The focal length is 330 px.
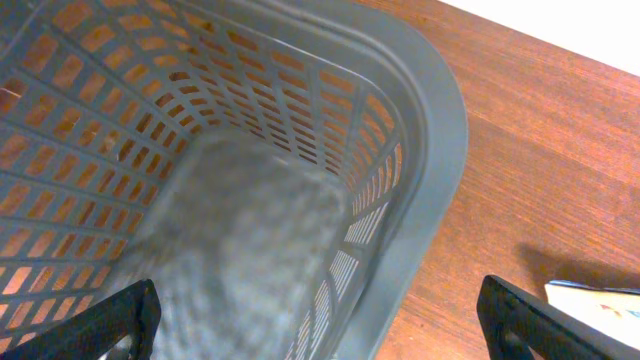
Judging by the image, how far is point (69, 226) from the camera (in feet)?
1.01

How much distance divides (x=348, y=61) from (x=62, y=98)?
22.9cm

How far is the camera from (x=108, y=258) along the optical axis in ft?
1.23

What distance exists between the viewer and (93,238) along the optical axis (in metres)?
0.34

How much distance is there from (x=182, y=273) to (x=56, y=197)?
0.16 meters

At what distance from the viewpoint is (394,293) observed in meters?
0.13

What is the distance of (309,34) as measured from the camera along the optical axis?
17.4cm

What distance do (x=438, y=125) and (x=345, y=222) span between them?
0.25 metres

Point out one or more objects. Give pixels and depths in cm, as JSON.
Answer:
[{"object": "grey mass", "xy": [240, 249], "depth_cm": 39.2}, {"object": "basket", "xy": [439, 119], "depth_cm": 14.5}]

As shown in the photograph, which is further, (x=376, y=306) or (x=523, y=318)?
(x=376, y=306)

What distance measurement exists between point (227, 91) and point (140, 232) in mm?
216

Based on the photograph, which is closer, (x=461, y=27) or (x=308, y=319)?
(x=308, y=319)

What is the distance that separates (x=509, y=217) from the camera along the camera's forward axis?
0.41 m

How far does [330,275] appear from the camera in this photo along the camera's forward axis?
355mm

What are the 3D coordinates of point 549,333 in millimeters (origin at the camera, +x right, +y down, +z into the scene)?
(46, 31, 65)

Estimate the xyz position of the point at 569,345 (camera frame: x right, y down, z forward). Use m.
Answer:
(0.047, 0.031, 0.061)

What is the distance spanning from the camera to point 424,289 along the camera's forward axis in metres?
0.40
